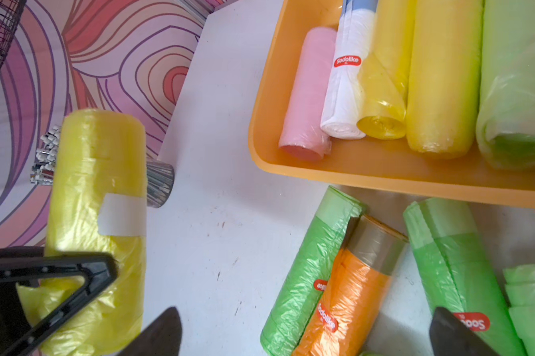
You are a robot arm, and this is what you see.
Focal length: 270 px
Measure how far the pale green roll at [532, 76] sits above or below the gripper's centerline in the wrist view. Use cm.
up by 6.4 cm

What's the distance to the pale green roll at [532, 76] from the camera position, in cm?
15.6 cm

Would you say the pale green roll at [532, 76] is left or right of the gripper?
right

